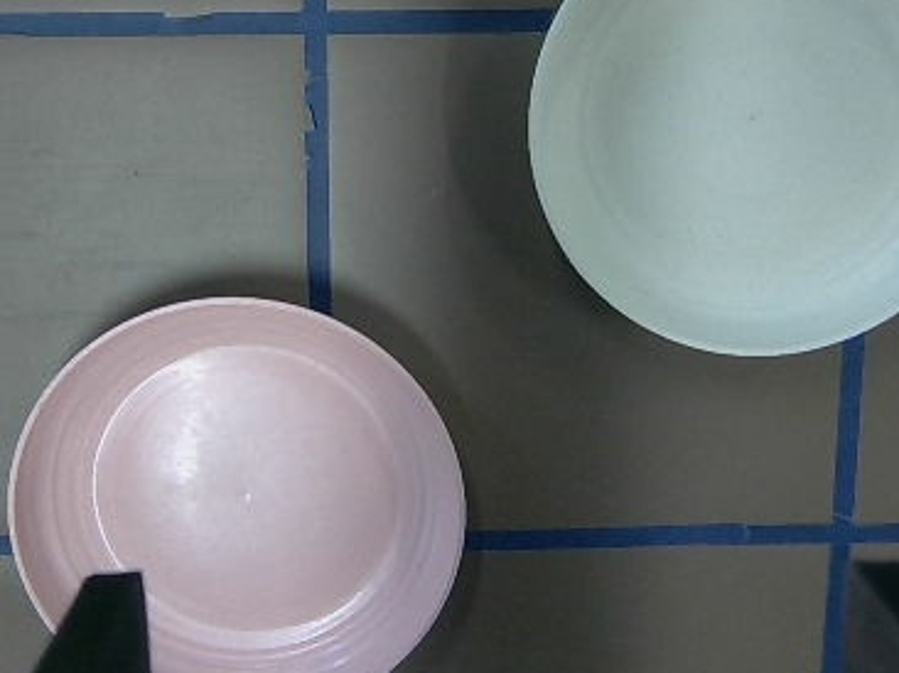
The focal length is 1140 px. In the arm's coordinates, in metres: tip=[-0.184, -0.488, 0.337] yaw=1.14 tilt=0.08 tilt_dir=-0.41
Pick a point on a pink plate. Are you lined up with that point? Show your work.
Pink plate: at (232, 448)
Where the gripper would land: (426, 169)
Offset right in the picture ~ -0.092 m
Offset up in the picture ~ -0.131 m
Picture right, in the arm's axes = (cos(yaw), sin(yaw)) = (cos(1.14), sin(1.14)) = (0.418, 0.909)
Picture up, in the arm's axes = (-sin(yaw), cos(yaw)) = (-0.909, 0.418)
Move = offset right * picture right + offset up * picture up = -0.092 * (0.418, 0.909) + (-0.131) * (-0.909, 0.418) = (0.081, -0.138) m
New position = tip + move = (-0.184, -0.488) + (0.081, -0.138) = (-0.103, -0.626) m
Length of the move = sqrt(0.081**2 + (-0.138)**2) = 0.160 m
Lined up (within 0.02 m)? 0.160 >= 0.02, so no
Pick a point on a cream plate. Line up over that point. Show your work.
Cream plate: at (772, 104)
Where the gripper would land: (426, 169)
Offset right in the picture ~ 0.151 m
Offset up in the picture ~ 0.029 m
Picture right, in the arm's axes = (cos(yaw), sin(yaw)) = (cos(1.14), sin(1.14)) = (0.418, 0.909)
Picture up, in the arm's axes = (-sin(yaw), cos(yaw)) = (-0.909, 0.418)
Move = offset right * picture right + offset up * picture up = 0.151 * (0.418, 0.909) + 0.029 * (-0.909, 0.418) = (0.037, 0.149) m
New position = tip + move = (-0.184, -0.488) + (0.037, 0.149) = (-0.147, -0.339) m
Length of the move = sqrt(0.037**2 + 0.149**2) = 0.154 m
Lined up already (within 0.02 m)? 0.154 >= 0.02, so no
